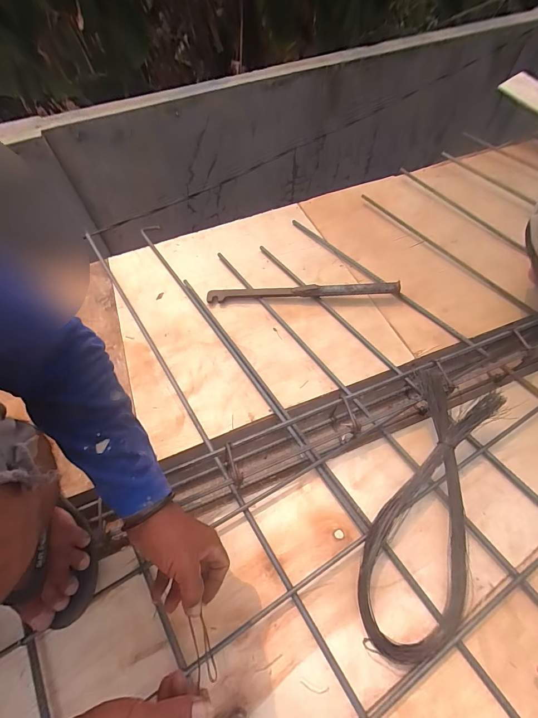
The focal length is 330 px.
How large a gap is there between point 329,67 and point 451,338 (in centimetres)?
149.1

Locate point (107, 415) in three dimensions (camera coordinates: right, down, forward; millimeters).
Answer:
(-173, 60, 350)

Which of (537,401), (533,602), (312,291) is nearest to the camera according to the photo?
(533,602)

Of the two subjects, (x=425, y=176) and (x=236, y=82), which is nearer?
(x=425, y=176)

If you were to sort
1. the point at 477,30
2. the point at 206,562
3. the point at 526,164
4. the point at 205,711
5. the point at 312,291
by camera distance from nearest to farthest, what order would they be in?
the point at 205,711 → the point at 206,562 → the point at 312,291 → the point at 526,164 → the point at 477,30

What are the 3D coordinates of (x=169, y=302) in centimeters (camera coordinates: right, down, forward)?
(-23.6, -13.3, 76.9)

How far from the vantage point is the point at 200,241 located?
866mm

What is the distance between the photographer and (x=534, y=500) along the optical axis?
1.676ft

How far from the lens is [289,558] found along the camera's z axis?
0.50 meters

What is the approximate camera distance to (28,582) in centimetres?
42.1

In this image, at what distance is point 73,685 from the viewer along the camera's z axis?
1.401ft

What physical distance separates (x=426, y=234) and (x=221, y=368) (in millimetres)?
625

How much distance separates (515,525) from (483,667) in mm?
191

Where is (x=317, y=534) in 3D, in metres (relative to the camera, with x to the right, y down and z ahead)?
(0.075, 0.275, 0.510)

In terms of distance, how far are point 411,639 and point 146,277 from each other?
2.806ft

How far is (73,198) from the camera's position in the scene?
1489 millimetres

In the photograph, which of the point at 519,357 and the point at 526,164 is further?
the point at 526,164

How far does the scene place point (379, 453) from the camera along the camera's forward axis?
563 millimetres

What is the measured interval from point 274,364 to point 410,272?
15.58 inches

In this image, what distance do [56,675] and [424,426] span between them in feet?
2.13

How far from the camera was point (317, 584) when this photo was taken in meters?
0.48

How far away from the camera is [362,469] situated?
55.3 cm

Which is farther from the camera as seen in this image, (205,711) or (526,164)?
(526,164)
